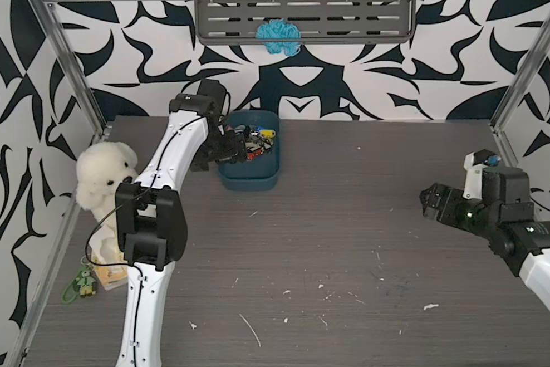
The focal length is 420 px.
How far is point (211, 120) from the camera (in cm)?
77.5
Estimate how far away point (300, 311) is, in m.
0.883
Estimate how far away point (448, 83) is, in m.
1.180
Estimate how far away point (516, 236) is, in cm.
57.5
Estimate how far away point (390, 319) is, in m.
0.881
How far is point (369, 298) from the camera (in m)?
0.905
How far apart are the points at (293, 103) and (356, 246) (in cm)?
46.0
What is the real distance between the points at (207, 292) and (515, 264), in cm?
60.2
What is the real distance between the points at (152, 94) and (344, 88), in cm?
53.8
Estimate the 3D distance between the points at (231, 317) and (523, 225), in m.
0.592
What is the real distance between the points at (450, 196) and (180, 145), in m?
0.471
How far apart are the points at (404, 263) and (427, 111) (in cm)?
50.9
